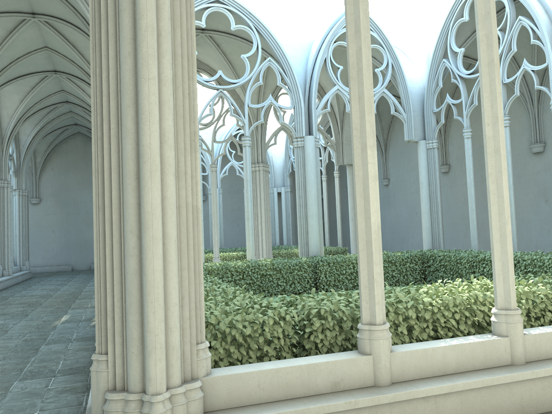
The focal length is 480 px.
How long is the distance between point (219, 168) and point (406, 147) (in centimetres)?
961

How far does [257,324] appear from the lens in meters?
3.78

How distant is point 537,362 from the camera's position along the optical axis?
13.1ft

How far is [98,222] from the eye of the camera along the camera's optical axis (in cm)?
310

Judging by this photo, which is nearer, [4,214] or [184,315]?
[184,315]

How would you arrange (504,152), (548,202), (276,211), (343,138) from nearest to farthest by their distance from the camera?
1. (504,152)
2. (548,202)
3. (343,138)
4. (276,211)

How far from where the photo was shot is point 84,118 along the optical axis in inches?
903

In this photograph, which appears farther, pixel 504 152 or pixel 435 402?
pixel 504 152

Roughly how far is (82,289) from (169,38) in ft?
46.9

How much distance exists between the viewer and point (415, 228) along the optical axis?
2182cm

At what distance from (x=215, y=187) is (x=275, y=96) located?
411cm

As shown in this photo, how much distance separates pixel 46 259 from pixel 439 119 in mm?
21416

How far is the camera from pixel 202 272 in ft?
10.8

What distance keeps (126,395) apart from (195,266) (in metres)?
0.90

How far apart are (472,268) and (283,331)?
811cm

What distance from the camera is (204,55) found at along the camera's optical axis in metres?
16.2

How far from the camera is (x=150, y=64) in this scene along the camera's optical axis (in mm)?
3001

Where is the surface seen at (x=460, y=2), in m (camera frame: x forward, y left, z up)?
(12.51, -4.83, 5.34)

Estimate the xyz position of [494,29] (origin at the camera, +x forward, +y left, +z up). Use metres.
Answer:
(4.16, -1.90, 1.54)

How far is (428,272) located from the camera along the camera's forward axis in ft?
40.9

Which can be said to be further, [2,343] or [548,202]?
[548,202]

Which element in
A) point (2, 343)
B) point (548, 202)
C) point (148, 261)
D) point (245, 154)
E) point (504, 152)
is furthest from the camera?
point (548, 202)

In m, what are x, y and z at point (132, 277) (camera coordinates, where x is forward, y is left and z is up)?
(2.97, 0.89, -0.44)
